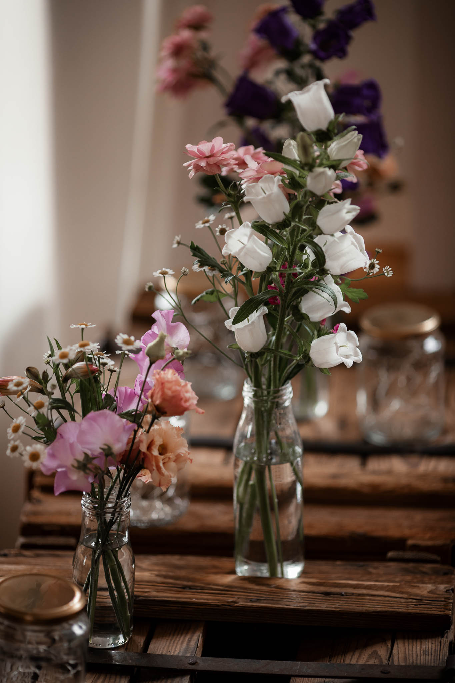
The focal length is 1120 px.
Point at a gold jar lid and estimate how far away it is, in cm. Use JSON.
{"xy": [399, 320], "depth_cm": 146.9}
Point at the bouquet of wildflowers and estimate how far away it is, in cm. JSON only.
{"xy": [281, 267], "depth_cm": 91.5}
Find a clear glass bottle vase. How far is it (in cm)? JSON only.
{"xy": [268, 486], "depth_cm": 99.8}
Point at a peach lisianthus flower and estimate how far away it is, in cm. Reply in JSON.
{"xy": [163, 453], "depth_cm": 87.1}
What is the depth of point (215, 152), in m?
0.899
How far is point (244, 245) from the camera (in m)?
0.869
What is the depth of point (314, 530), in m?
1.169
